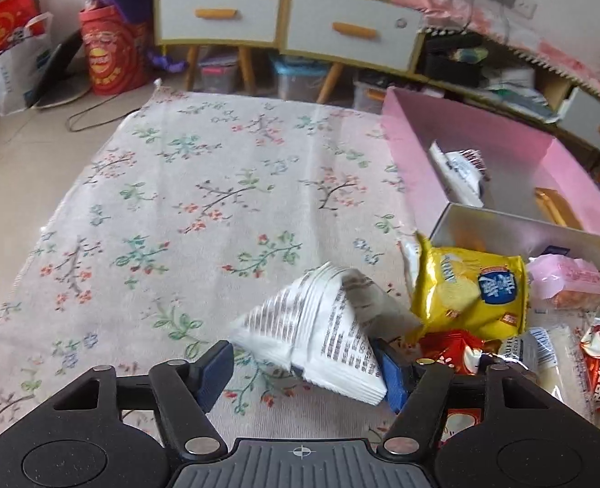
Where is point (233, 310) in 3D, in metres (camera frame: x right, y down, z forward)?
(-0.038, 0.038, 0.189)

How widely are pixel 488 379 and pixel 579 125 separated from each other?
1245 millimetres

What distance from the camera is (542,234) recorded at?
21.3 cm

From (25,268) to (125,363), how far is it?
0.115 m

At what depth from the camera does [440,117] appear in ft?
1.132

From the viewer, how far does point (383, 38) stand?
806 millimetres

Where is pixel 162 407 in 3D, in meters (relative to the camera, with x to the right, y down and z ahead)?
(-0.034, 0.039, 0.071)

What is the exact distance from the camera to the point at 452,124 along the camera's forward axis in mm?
349

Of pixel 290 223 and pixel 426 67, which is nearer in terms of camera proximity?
pixel 290 223

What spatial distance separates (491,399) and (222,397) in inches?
5.05

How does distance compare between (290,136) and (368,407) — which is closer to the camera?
(368,407)

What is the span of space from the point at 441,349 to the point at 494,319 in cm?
4.6

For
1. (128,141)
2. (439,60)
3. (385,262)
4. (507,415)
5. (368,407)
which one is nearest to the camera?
(507,415)

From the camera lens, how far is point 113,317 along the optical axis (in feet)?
0.571

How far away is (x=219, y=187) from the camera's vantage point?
256mm

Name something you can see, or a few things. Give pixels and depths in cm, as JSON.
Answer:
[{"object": "cabinets", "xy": [284, 17], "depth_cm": 79.2}, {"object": "floral tablecloth", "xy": [193, 204], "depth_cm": 24.1}]

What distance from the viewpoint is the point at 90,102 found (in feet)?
3.223

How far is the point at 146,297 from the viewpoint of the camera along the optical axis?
18.6 centimetres
